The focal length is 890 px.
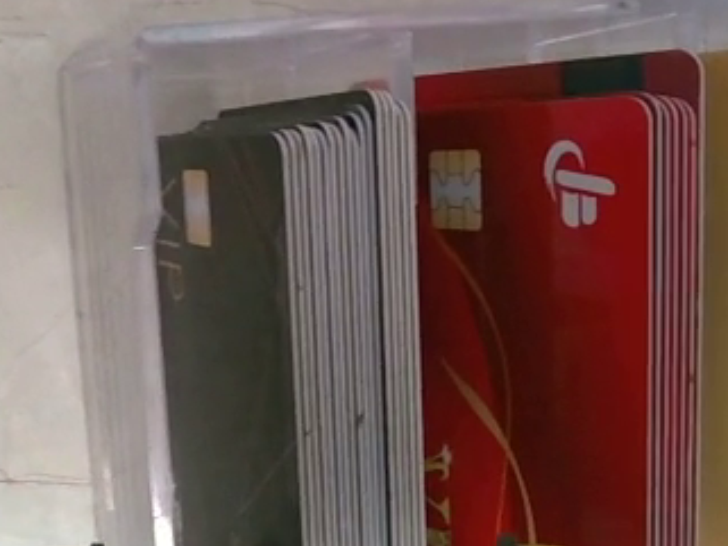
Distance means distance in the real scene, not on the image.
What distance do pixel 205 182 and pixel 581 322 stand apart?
5.2 centimetres

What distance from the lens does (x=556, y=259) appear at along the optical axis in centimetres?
11.5

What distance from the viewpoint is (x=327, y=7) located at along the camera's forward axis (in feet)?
0.515

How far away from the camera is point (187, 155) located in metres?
0.121

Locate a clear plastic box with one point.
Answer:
(107, 300)

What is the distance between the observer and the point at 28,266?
0.156 metres

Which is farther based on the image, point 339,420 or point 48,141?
point 48,141

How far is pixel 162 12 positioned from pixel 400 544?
9.8 cm

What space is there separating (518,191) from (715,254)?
0.083ft

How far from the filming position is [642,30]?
0.165 meters

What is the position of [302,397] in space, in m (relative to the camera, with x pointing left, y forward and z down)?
(0.008, 0.107, 0.015)

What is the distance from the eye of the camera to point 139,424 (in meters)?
0.163

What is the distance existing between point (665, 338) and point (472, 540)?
42 mm

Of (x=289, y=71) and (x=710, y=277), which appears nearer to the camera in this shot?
(x=710, y=277)

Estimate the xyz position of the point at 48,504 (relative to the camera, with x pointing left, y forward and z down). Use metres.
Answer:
(0.059, 0.163, 0.043)

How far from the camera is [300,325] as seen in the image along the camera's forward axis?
0.106 metres

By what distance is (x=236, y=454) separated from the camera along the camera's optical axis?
0.391ft
